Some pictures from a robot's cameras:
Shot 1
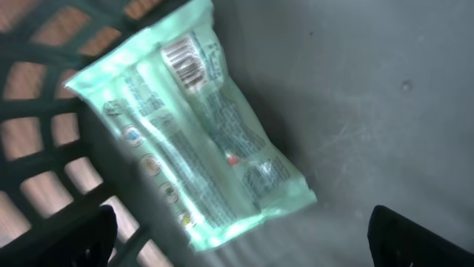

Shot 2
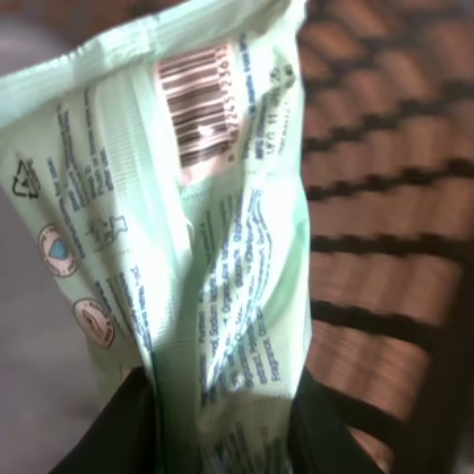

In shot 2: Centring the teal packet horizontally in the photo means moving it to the right.
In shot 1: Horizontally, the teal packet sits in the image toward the left.
